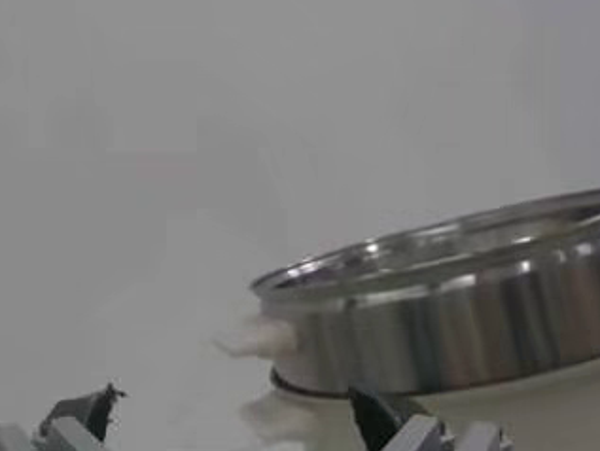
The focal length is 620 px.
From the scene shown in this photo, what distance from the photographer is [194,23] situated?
29.35 inches

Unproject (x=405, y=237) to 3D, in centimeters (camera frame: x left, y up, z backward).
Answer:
(-9.4, -1.2, -59.2)

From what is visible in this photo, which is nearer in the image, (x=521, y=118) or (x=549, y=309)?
(x=549, y=309)

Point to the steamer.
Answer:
[481, 315]

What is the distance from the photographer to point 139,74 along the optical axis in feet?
2.351

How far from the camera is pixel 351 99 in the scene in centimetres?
82.1

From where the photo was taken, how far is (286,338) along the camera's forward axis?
389 millimetres

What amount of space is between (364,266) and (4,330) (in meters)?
0.395

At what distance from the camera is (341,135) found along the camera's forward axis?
0.813 m

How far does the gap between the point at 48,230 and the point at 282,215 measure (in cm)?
28.2

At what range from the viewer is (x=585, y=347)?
0.336 m

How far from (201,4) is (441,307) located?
55.0cm

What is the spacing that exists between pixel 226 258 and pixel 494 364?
455 mm

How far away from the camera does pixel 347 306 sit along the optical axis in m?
0.356

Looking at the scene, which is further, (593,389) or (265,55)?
(265,55)

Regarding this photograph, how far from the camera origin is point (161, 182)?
0.720m

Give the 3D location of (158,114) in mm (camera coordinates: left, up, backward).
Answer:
(168, 130, -722)

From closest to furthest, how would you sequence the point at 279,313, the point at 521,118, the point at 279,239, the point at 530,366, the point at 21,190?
the point at 530,366 → the point at 279,313 → the point at 21,190 → the point at 279,239 → the point at 521,118
